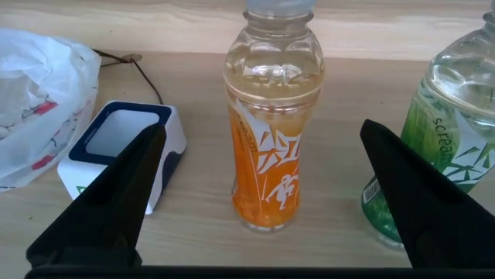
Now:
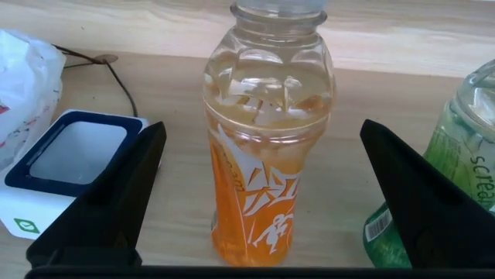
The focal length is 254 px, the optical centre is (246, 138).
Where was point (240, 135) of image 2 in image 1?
[253, 105]
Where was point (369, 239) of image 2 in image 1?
[365, 201]
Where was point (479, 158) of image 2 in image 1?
[438, 119]
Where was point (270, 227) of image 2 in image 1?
[279, 185]
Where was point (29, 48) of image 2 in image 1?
[71, 51]
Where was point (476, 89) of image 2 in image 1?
[435, 66]
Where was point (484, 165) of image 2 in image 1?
[442, 125]
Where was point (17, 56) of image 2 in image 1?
[61, 58]
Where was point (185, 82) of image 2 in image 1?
[203, 76]
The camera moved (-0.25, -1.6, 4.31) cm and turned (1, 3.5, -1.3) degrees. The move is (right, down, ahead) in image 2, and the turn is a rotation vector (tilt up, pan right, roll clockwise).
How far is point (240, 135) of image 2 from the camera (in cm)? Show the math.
Same point in image 1: (253, 105)
Lens distortion: small
Without the rotation = (253, 105) rotated by (-1, -3.5, 1.3) degrees = (238, 109)
Disparity in y = 109 - 135 = -26 px
Pixels from centre = 109 - 138 = -29 px
Depth = (focal length · move down - pixels from centre · move ahead) / disparity = (254 · (-1.6) - (-29) · 4.31) / (-26) = (-406.4 - (-124.99)) / (-26) = -281.41 / (-26) = 10.8 cm
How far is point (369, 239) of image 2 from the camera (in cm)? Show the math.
Same point in image 1: (365, 201)
Lens distortion: small
Without the rotation = (365, 201) rotated by (-1, -3.5, 1.3) degrees = (346, 206)
Disparity in y = 206 - 239 = -33 px
Pixels from centre = 206 - 138 = 68 px
Depth = (focal length · move down - pixels from centre · move ahead) / disparity = (254 · (-1.6) - 68 · 4.31) / (-33) = (-406.4 - 293.08) / (-33) = -699.48 / (-33) = 21.2 cm
